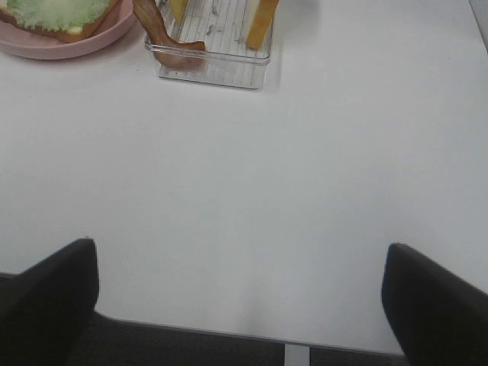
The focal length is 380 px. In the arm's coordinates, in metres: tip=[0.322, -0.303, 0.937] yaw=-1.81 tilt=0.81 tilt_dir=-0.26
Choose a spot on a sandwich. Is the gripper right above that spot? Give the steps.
Sandwich: at (69, 20)
Going straight down, the gripper lands at: (233, 318)
Gap right in the image ≈ -0.184 m
Gap up in the image ≈ 0.311 m
Image right, in the arm's axes = (cos(yaw), sin(yaw)) = (cos(-1.81), sin(-1.81)) = (-0.237, -0.972)
Image up, in the arm's axes = (-sin(yaw), cos(yaw)) = (0.972, -0.237)
Move = gap right × image right + gap up × image up = -0.184 × (-0.237, -0.972) + 0.311 × (0.972, -0.237) = (0.346, 0.105) m
Target = tip + move = (0.322, -0.303) + (0.346, 0.105) = (0.668, -0.198) m
Distance to move = √(0.346² + 0.105²) = 0.362 m
Lined up (within 0.02 m)? 0.362 ≥ 0.02, so no
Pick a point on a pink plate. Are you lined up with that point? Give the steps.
Pink plate: at (17, 42)
Going straight down, the gripper lands at: (233, 318)
Gap right in the image ≈ -0.245 m
Gap up in the image ≈ 0.295 m
Image right, in the arm's axes = (cos(yaw), sin(yaw)) = (cos(-1.81), sin(-1.81)) = (-0.237, -0.972)
Image up, in the arm's axes = (-sin(yaw), cos(yaw)) = (0.972, -0.237)
Move = gap right × image right + gap up × image up = -0.245 × (-0.237, -0.972) + 0.295 × (0.972, -0.237) = (0.345, 0.168) m
Target = tip + move = (0.322, -0.303) + (0.345, 0.168) = (0.667, -0.135) m
Distance to move = √(0.345² + 0.168²) = 0.384 m
Lined up (within 0.02 m)? 0.384 ≥ 0.02, so no
